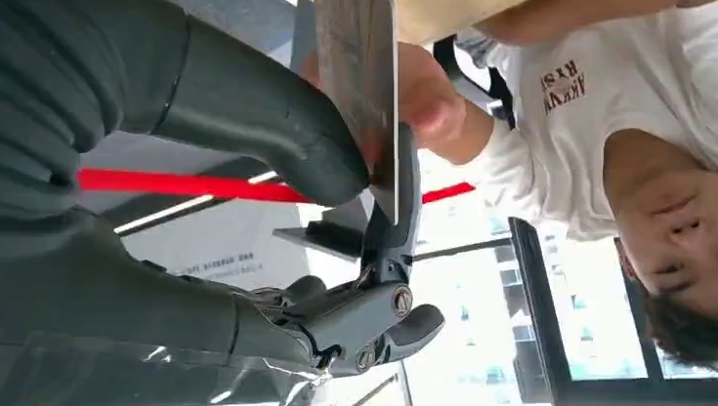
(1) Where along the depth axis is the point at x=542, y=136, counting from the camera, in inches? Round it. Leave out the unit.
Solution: 27
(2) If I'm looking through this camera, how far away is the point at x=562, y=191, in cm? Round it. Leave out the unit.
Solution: 69
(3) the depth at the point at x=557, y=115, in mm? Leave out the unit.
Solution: 665
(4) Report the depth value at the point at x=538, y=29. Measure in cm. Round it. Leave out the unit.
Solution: 57
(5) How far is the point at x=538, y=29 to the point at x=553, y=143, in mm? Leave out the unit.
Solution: 195
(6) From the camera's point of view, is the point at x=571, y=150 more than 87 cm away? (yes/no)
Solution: No
